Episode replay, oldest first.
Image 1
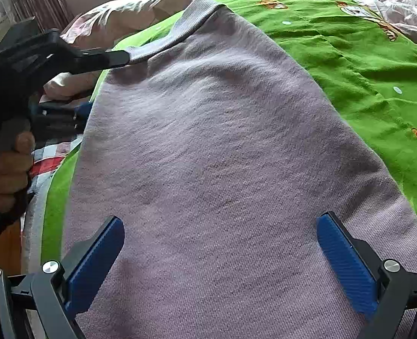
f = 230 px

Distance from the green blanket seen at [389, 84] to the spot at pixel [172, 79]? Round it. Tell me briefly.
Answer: 20cm
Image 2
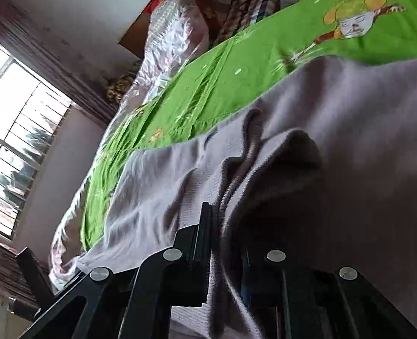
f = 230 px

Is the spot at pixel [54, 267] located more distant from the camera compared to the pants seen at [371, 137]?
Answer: Yes
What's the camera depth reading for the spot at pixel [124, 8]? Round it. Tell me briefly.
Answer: 154cm.
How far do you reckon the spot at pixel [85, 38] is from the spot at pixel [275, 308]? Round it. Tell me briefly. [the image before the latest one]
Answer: It comes to 77cm.
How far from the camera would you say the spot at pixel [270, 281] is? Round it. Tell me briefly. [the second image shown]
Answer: 7cm or so.
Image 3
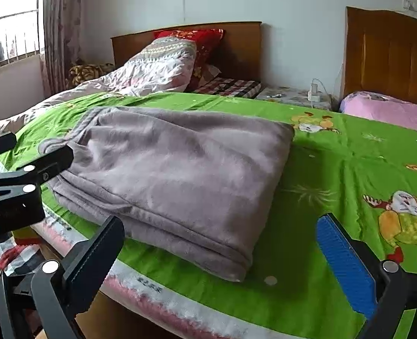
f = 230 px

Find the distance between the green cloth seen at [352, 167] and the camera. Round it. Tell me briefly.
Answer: I'd say 30cm.
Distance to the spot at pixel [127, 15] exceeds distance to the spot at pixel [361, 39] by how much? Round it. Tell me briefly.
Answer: It's 70cm deeper.
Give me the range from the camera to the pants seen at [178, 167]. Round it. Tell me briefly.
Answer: Approximately 25cm.
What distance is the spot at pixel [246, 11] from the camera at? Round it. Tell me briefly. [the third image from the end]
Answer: About 25cm.
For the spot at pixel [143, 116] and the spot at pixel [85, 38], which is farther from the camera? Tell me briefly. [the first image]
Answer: The spot at pixel [85, 38] lies farther out.
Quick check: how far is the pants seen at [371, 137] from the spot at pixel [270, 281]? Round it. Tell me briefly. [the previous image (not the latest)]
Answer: 11cm
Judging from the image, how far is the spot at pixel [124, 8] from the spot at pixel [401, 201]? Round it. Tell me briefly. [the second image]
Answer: Approximately 215cm.
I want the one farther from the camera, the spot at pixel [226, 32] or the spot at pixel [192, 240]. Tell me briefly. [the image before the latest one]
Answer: The spot at pixel [226, 32] is deeper.
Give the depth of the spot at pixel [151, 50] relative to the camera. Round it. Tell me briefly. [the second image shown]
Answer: It's roughly 138cm from the lens.
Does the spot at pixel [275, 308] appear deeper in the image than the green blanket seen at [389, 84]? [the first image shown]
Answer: No
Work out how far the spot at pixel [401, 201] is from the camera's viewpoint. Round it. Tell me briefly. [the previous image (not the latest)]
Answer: Looks like 10cm.
